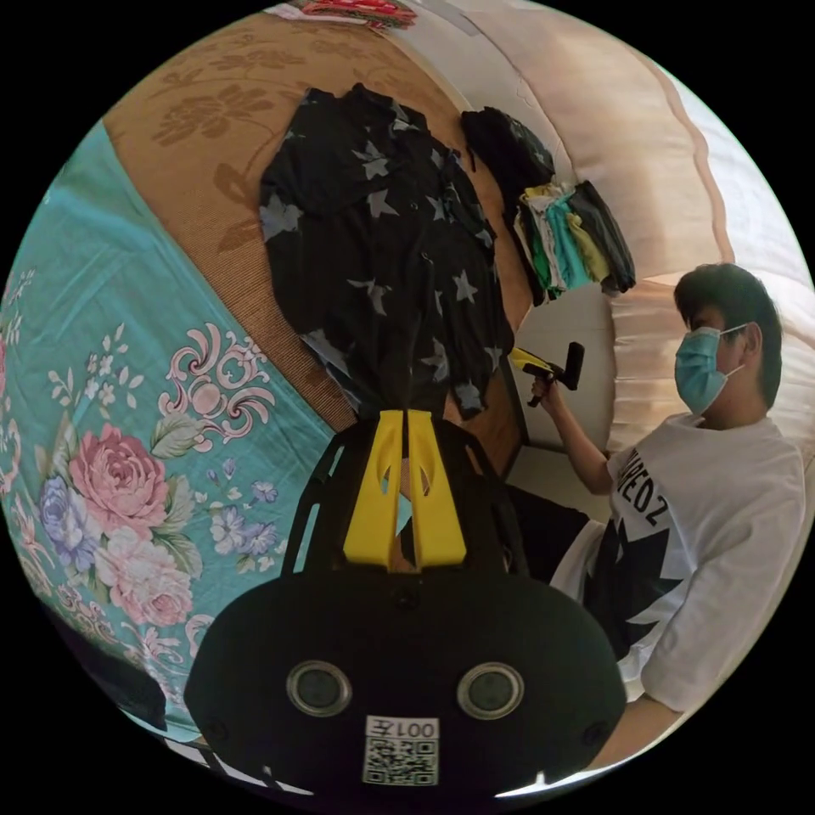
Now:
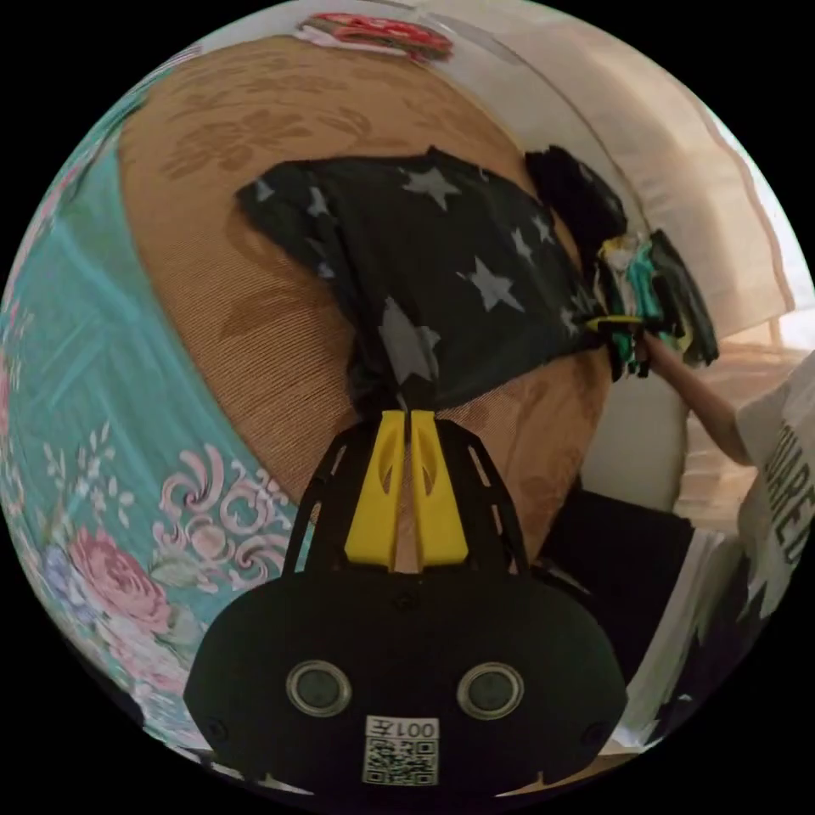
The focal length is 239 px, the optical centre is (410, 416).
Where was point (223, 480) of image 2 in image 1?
[220, 347]
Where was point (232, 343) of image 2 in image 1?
[226, 254]
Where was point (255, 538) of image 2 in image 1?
[243, 391]
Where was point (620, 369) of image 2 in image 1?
[541, 296]
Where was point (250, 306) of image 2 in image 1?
[238, 230]
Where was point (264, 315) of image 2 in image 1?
[248, 236]
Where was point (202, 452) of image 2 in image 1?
[204, 329]
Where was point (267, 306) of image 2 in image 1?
[250, 231]
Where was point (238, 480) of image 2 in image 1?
[230, 345]
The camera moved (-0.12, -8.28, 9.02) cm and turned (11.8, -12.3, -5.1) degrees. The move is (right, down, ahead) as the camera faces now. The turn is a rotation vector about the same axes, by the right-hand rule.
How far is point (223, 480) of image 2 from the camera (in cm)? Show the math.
Same point in image 1: (220, 347)
Lens distortion: too large to triangulate
Depth by eye ≈ 13.5 cm
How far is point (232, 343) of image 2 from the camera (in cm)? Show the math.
Same point in image 1: (226, 254)
Lens distortion: too large to triangulate
Depth by eye ≈ 13.8 cm
